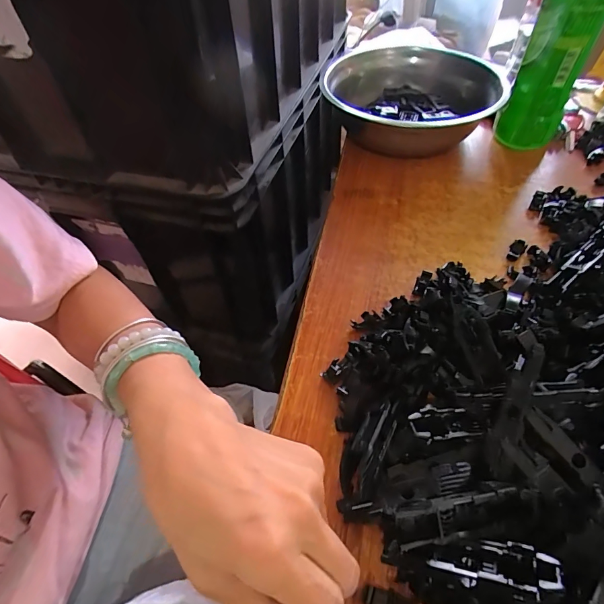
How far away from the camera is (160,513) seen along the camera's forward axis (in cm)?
16.9

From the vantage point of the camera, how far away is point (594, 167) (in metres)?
0.407

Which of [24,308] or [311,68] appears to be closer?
[24,308]

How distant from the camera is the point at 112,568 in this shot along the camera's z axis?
1.018ft

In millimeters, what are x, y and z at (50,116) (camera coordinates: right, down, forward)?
(-247, -182, 383)

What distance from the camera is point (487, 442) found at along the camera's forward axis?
0.206 meters

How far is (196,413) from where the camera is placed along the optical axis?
199mm

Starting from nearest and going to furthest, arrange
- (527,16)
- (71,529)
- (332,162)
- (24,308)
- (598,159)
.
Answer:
(24,308)
(71,529)
(598,159)
(527,16)
(332,162)

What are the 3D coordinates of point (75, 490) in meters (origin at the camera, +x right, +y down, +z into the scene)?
(-0.177, 0.148, 0.306)

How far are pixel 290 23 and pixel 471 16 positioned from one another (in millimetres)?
1014

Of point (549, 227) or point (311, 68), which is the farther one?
point (311, 68)

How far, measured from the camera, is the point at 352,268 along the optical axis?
0.348 meters

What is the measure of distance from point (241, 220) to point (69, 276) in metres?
0.200

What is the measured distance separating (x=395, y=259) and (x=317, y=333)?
0.107 metres

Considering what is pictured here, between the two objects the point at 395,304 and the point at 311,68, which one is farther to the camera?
the point at 311,68

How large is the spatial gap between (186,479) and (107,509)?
21.2 cm

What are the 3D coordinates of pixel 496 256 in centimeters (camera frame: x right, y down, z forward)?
(17.0, -4.0, 34.2)

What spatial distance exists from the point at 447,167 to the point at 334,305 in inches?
9.16

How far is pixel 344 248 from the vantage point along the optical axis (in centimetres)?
36.4

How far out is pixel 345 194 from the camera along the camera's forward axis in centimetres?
42.0

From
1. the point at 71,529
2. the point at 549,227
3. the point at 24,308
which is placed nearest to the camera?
the point at 24,308

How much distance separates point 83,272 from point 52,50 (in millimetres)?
233

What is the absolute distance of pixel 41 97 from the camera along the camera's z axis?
372 mm
